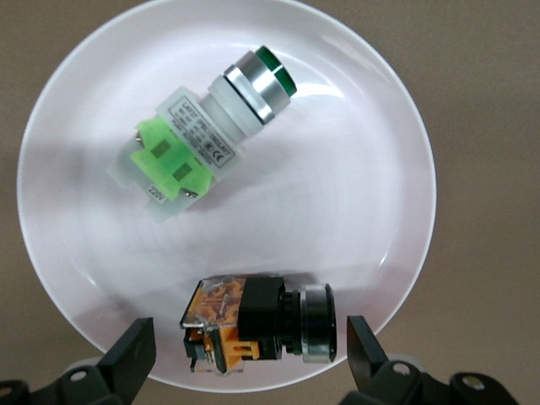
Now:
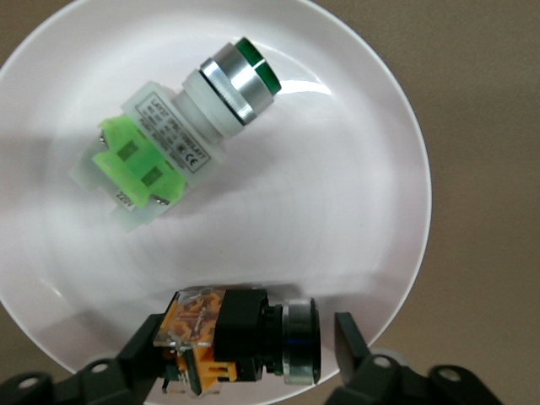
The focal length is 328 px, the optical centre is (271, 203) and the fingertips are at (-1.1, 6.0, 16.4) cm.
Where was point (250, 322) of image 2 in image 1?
[271, 305]
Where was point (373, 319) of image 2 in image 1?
[382, 306]
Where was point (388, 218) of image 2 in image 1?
[395, 210]
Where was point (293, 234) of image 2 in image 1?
[307, 226]
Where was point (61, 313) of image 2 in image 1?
[96, 301]
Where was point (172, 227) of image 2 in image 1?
[197, 220]
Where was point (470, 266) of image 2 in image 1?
[473, 257]
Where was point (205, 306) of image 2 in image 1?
[227, 293]
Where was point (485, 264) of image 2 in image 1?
[488, 255]
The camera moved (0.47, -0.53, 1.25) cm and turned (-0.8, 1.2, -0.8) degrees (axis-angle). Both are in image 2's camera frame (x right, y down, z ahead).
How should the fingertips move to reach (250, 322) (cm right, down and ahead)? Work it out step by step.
Same point in image 1: (271, 305)
Lens distortion: small
With the camera's turn undone = (271, 305) rotated by (0.8, -1.2, 0.8) degrees = (263, 300)
Disparity in y = 300 - 322 = -22 px
Pixels from centre = 300 - 203 = 97 px
Depth = (focal length * move down - pixels from centre * move ahead) / disparity = (328 * (-0.53) - 97 * 1.25) / (-22) = (-173.84 - 121.25) / (-22) = -295.09 / (-22) = 13.4 cm
Right of the camera = (x - centre x) * depth / focal length = (250 - 271) * 13.4 / 328 = -0.9 cm
Down from the camera = (y - centre y) * depth / focal length = (322 - 203) * 13.4 / 328 = 4.9 cm
Offset = (right, down, depth) - fingertips = (-0.9, 4.9, 13.4) - (-1.1, 6.0, 16.4) = (0.2, -1.1, -3.0) cm
Between the fingers? maybe
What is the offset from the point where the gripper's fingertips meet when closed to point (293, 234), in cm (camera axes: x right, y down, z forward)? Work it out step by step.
Same point in image 1: (307, 226)
Lens distortion: small, but the parallax is too slight for a reliable depth
Estimated depth ≈ 15.3 cm
Right of the camera = (x - centre x) * depth / focal length = (293 - 271) * 15.3 / 328 = 1.0 cm
Down from the camera = (y - centre y) * depth / focal length = (234 - 203) * 15.3 / 328 = 1.4 cm
Offset = (right, down, depth) - fingertips = (1.0, 1.4, 15.3) - (-1.1, 6.0, 16.4) = (2.1, -4.6, -1.1) cm
Between the fingers? no
